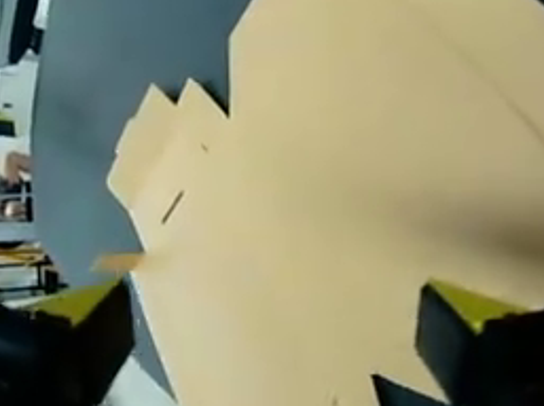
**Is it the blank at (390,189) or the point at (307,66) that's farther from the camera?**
the point at (307,66)

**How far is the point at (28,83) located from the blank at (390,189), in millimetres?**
2895 mm

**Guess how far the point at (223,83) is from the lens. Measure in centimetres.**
31.0 cm

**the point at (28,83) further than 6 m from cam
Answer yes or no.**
no

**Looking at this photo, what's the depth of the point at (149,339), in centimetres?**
42.4 cm

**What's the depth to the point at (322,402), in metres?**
0.250 m

